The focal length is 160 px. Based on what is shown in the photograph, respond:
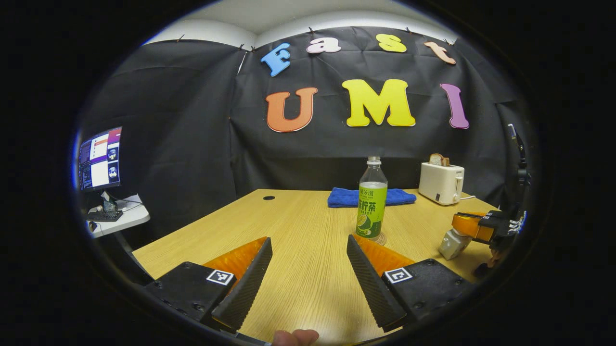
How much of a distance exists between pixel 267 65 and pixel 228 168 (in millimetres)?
836

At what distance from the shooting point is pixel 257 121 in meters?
0.79

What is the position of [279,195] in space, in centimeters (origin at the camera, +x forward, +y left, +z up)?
(71.0, 13.3, -10.1)

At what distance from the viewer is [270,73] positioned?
75.9 cm

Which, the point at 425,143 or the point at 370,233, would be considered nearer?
the point at 370,233

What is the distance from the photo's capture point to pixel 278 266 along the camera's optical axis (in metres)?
0.24

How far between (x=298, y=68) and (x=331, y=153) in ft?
2.10

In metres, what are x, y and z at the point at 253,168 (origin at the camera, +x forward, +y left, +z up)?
(0.846, 0.312, 0.052)

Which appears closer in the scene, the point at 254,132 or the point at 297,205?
the point at 297,205

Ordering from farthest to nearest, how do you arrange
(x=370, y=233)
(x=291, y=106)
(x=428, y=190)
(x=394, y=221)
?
(x=291, y=106) → (x=428, y=190) → (x=394, y=221) → (x=370, y=233)

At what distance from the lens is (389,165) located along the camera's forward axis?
0.65 m

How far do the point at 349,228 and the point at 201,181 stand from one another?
786 millimetres

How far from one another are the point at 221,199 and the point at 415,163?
1.07m

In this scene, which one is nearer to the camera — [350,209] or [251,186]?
[350,209]

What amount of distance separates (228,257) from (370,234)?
29.1 centimetres

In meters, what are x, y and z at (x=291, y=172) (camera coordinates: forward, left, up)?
(0.777, 0.082, 0.027)

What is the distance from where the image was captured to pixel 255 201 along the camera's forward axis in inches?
24.88

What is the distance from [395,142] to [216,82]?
1143 millimetres

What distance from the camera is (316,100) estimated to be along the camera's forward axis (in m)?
0.70

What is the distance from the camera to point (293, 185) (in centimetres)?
79.6

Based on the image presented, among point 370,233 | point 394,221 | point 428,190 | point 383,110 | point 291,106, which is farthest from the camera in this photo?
point 291,106

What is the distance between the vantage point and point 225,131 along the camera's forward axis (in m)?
0.80

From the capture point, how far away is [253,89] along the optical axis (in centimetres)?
77.9
